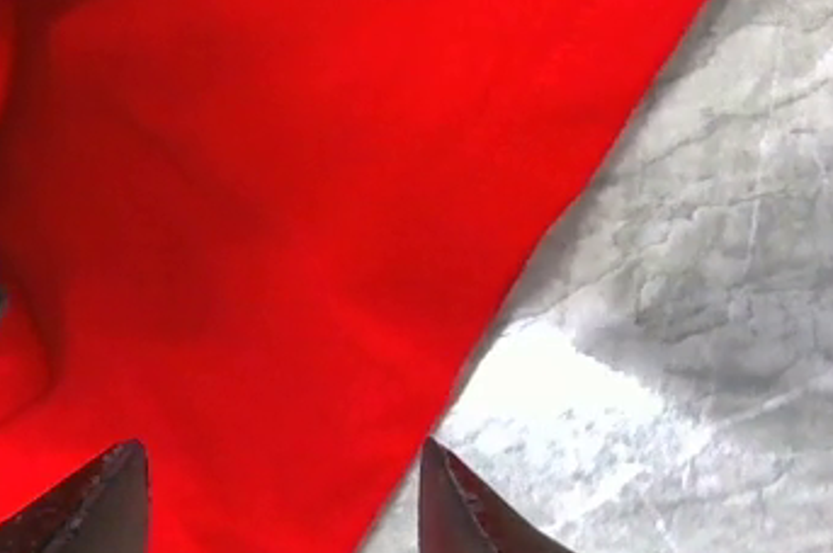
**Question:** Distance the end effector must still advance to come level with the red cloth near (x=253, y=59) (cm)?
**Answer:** 7.8cm

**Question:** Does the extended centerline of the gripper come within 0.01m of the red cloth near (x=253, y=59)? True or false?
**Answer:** false

